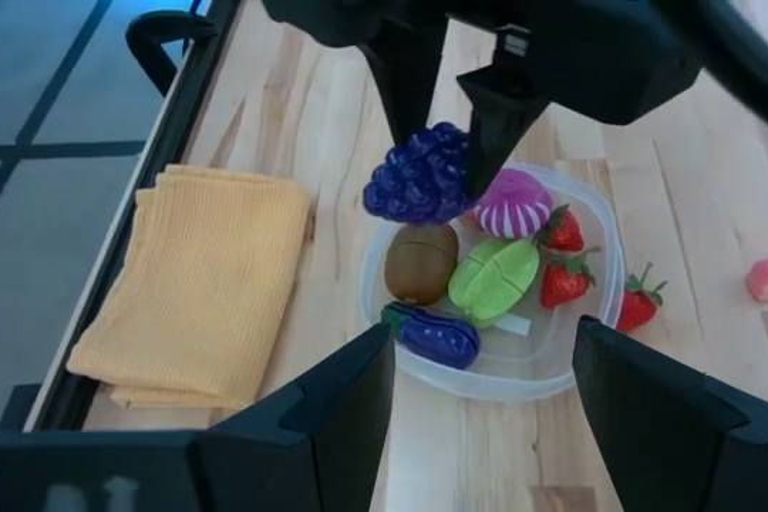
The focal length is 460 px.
(1) If the aim is to nudge the red strawberry at (643, 299) so it ends up nearer the brown fruit at (423, 251), should the gripper contact the red strawberry at (643, 299) on its left or right side from the camera's perspective?
Solution: right
(2) Cropping in from just one edge, from which edge, bottom or top, would the brown fruit at (423, 251) survive longer than the dark purple aubergine?
Solution: bottom
(3) Drawing a vertical divider line midway between the dark purple aubergine and the red strawberry at (643, 299), which side of it is the red strawberry at (643, 299) on, left or right?
Solution: right
